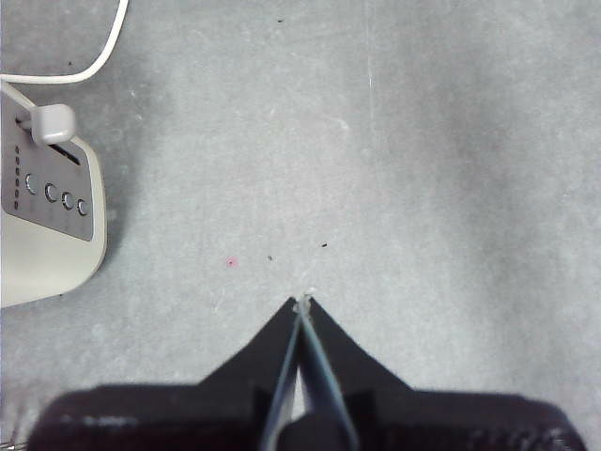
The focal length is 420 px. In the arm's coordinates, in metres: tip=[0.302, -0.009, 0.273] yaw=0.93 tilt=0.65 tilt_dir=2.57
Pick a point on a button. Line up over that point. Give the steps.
Button: at (51, 190)
Going straight down, the gripper lands at: (319, 329)
Gap right in the image ≈ -0.190 m
Gap up in the image ≈ 0.092 m
Image right, in the arm's axes = (cos(yaw), sin(yaw)) = (cos(0.93), sin(0.93)) = (0.598, 0.802)
Image up, in the arm's axes = (-sin(yaw), cos(yaw)) = (-0.802, 0.598)
Move = gap right * image right + gap up * image up = -0.190 * (0.598, 0.802) + 0.092 * (-0.802, 0.598) = (-0.187, -0.097) m
Goal = tip + move = (0.302, -0.009) + (-0.187, -0.097) = (0.115, -0.106) m
Length of the move = sqrt((-0.187)^2 + (-0.097)^2) = 0.211 m
Lined up already (within 0.02 m)? 0.211 >= 0.02, so no
